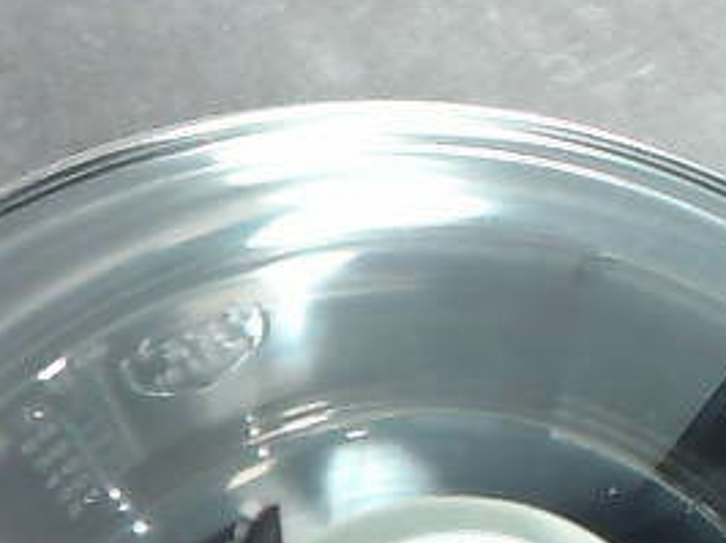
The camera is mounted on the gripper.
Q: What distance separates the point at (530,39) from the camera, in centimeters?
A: It's 41.9 centimeters away.
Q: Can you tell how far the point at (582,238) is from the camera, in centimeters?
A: About 21.8 centimeters.
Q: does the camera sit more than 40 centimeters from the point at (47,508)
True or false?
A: false
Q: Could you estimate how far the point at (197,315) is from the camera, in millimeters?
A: 223 millimeters, roughly.
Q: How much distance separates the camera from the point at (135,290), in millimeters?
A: Roughly 220 millimeters from the viewpoint.
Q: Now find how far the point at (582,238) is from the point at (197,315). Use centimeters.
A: Around 6.8 centimeters.
